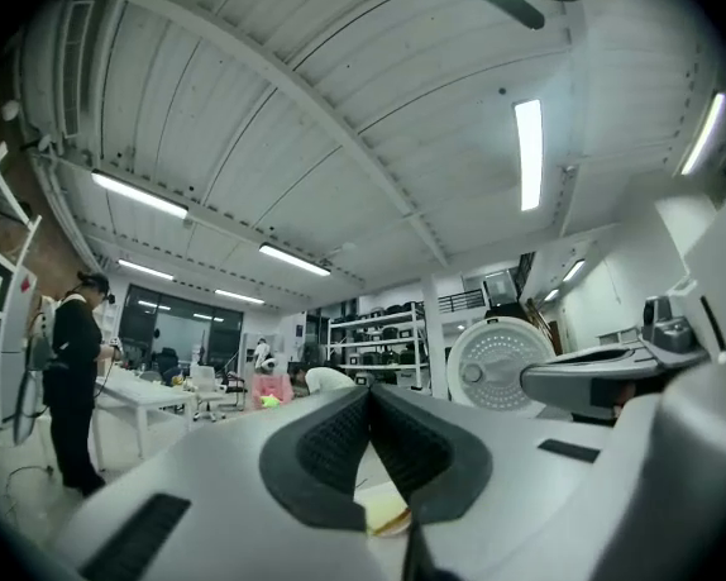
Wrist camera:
Would you say the point at (512, 170) or the lid located at (498, 365) is farther from the camera? Farther: the point at (512, 170)
Who's closer to the camera, the point at (215, 253) or the point at (504, 189)? The point at (504, 189) is closer.
Camera distance of the point at (358, 118)? Round it. Looks like 4 ft.
How far back from the lens is the point at (314, 251)? Round it. Looks like 10 ft.
please estimate depth for the point at (505, 172)
Round it. The depth is 5 ft.
distance the point at (505, 172) and the lid located at (498, 365)
Round it. Best guess: 7 ft.
